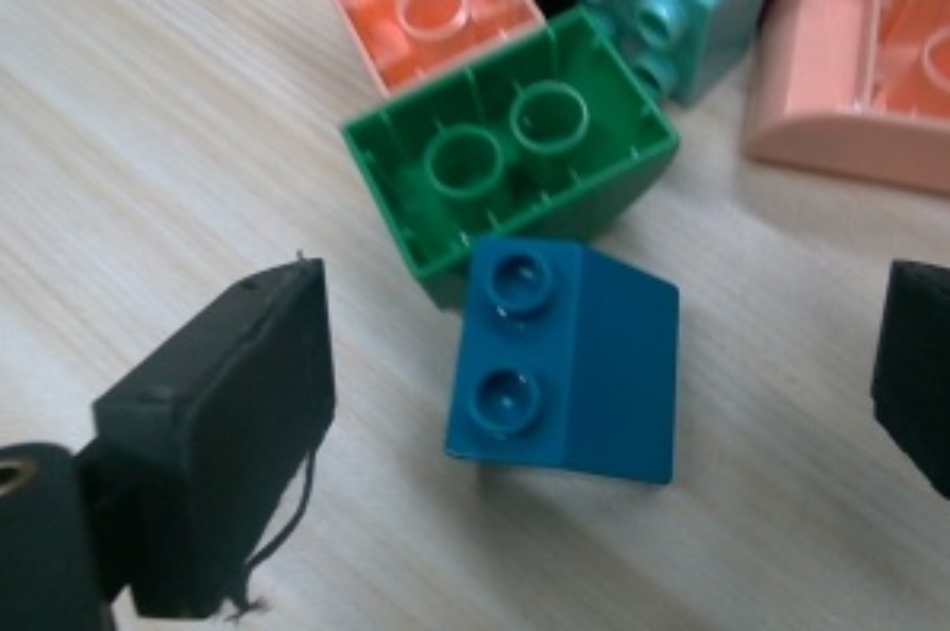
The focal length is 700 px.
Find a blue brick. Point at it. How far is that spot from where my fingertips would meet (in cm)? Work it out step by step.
Where the fingertips would meet: pixel (598, 288), depth ≈ 11.2 cm
Blue brick: pixel (565, 368), depth ≈ 9.5 cm
Ahead = object depth - fingertip depth = 9.5 - 11.2 = -1.7 cm
Right of the fingertips ≈ -0.6 cm
Down from the fingertips ≈ 1.0 cm
Total distance = sqrt(ahead^2 + right^2 + down^2) = sqrt((-1.7)^2 + (-0.6)^2 + 1.0^2) = 2.1 cm
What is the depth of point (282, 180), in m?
0.142
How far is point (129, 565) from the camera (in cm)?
6.1
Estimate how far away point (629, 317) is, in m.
0.105
